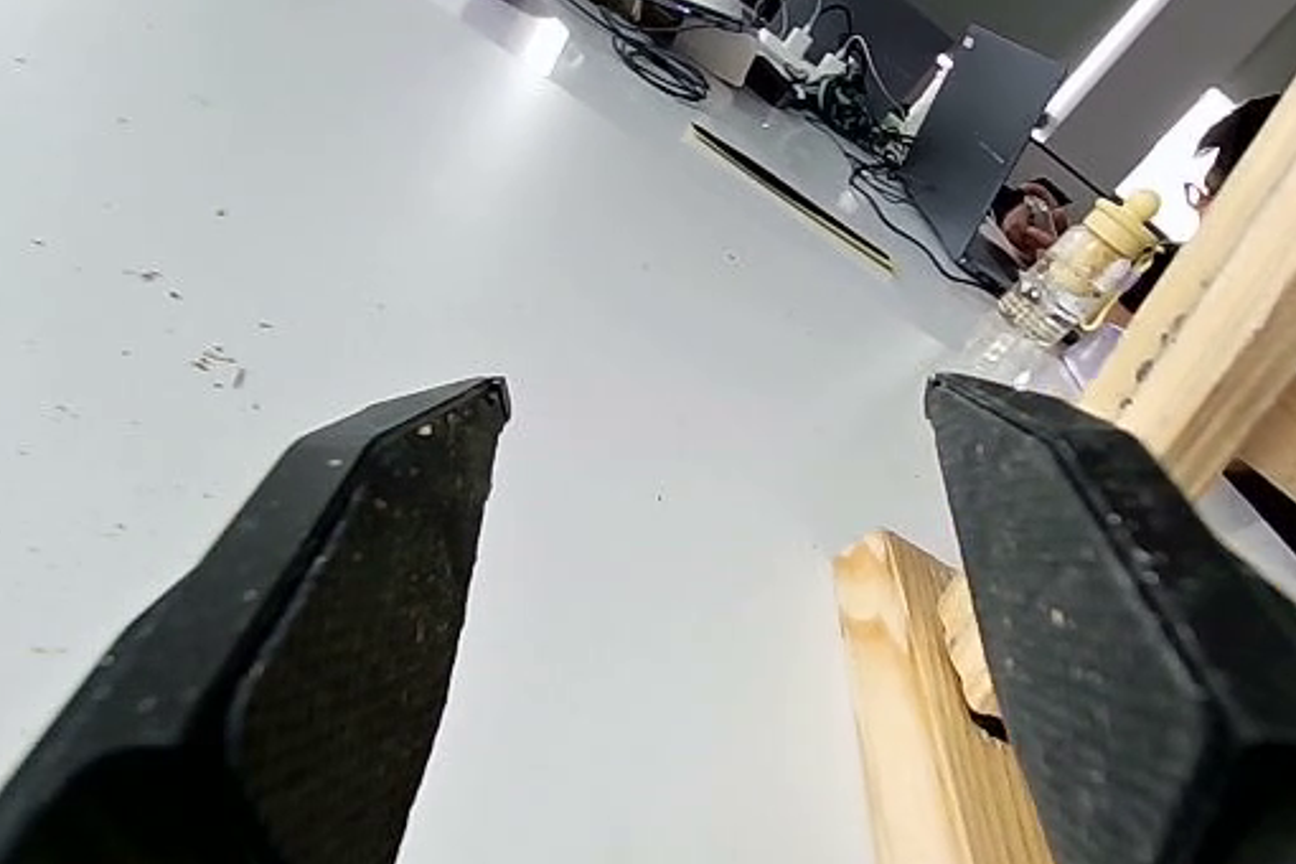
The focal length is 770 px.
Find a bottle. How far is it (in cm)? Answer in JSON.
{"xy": [1068, 290], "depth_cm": 80.9}
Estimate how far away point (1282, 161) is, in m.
0.172
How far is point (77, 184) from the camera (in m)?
0.192
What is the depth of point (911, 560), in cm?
24.9
